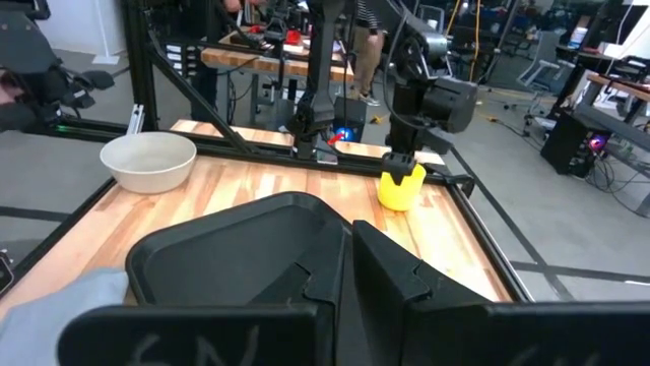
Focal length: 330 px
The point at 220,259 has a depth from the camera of 0.52 m.
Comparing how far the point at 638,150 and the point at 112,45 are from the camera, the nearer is the point at 638,150.
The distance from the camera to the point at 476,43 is 4.03 m.
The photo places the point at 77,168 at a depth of 2.12 m.
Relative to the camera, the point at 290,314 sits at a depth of 0.04 m.
